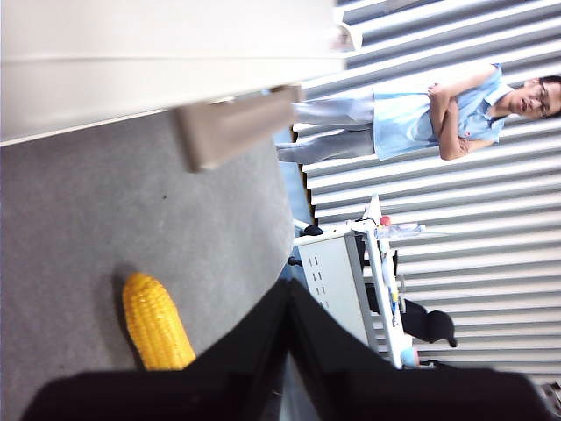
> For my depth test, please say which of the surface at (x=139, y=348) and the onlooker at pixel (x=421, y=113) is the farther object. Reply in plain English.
The onlooker at pixel (x=421, y=113) is deeper.
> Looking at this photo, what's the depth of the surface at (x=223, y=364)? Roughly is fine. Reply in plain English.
I'd estimate 3 in.
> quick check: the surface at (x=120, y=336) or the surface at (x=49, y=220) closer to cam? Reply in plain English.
The surface at (x=49, y=220), I think.
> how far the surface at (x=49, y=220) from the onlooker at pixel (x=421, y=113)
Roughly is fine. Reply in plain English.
Approximately 71 in.
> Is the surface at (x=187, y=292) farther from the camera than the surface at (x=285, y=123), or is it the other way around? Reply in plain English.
The surface at (x=187, y=292), by depth.
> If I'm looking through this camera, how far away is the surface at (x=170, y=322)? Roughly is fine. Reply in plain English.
It's roughly 14 in from the lens.
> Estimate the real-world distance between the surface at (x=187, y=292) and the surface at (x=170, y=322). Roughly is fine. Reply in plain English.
Just about 4 in.
